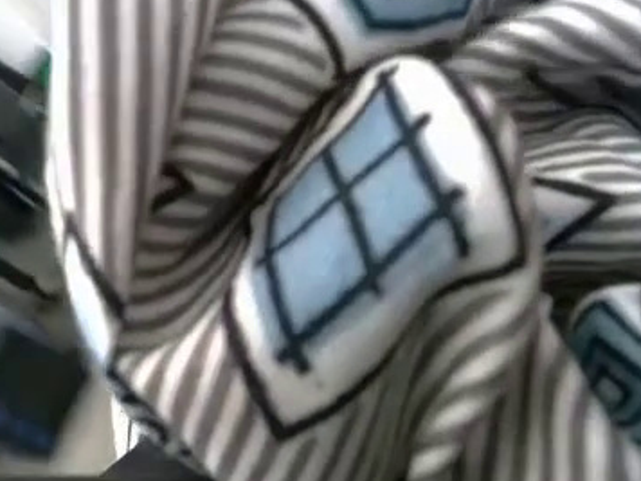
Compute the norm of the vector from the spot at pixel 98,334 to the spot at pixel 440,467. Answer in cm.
4.0cm
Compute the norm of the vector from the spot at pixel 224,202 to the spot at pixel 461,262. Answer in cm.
2.9cm
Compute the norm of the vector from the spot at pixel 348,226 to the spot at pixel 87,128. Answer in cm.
3.2cm
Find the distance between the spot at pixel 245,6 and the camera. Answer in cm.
7.2cm
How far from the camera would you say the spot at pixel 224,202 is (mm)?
73mm
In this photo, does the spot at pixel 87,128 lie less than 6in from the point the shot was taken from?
Yes
